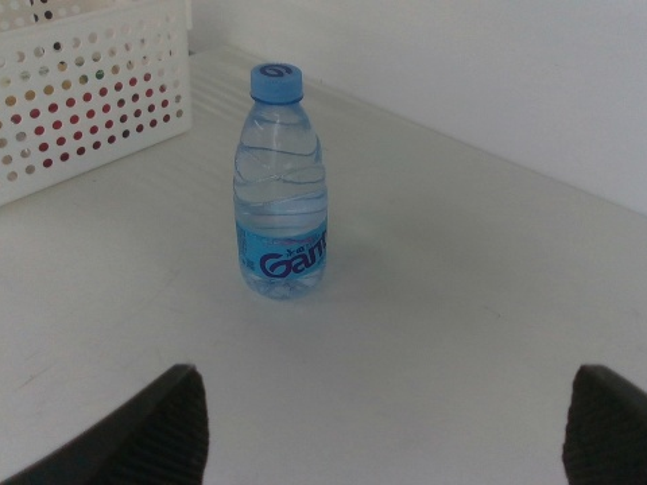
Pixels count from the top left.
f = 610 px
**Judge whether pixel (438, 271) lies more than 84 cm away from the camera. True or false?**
False.

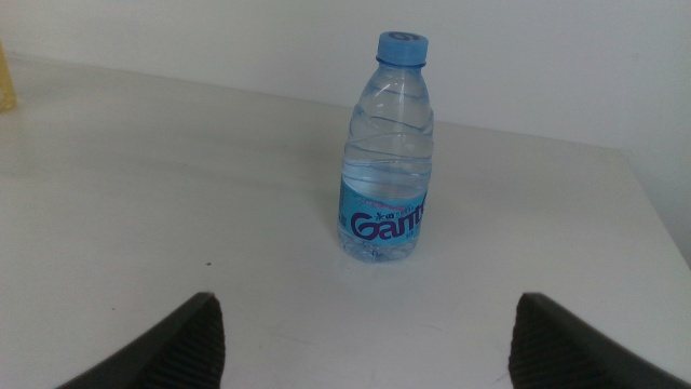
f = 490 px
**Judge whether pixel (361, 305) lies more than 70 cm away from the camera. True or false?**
False.

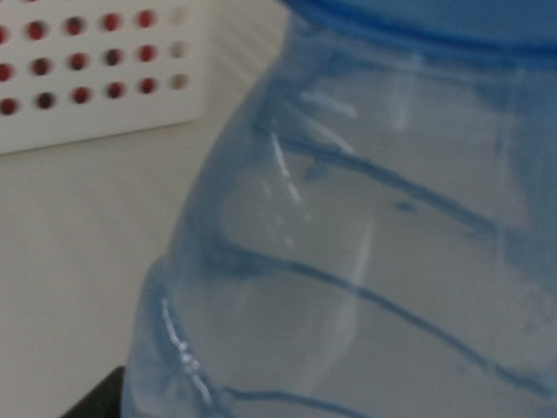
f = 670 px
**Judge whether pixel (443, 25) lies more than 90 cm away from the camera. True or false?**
False.

